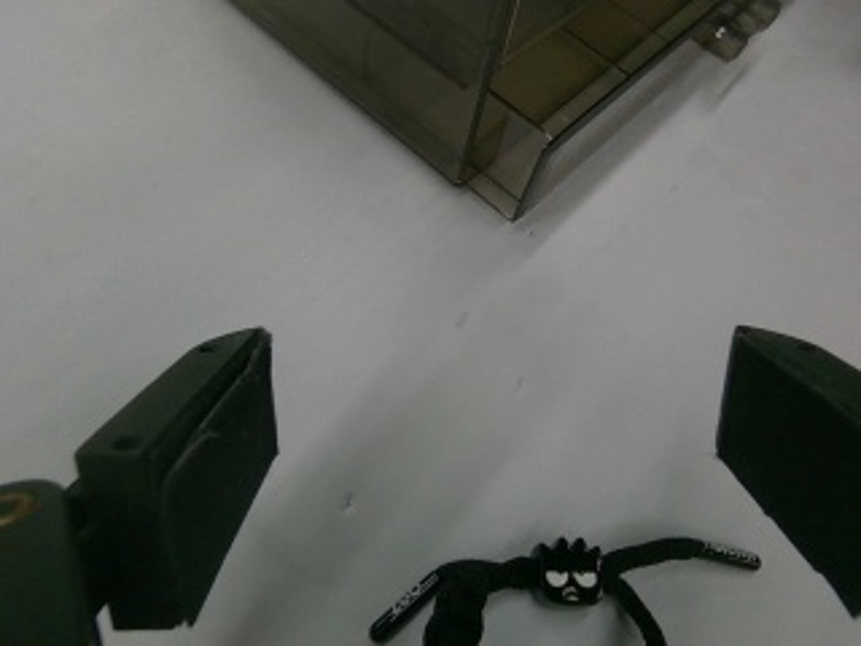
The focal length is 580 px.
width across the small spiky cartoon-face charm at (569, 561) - 0.012 meters
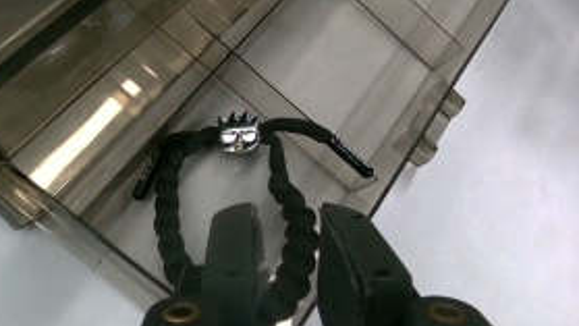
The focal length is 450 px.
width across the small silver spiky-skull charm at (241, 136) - 0.013 meters
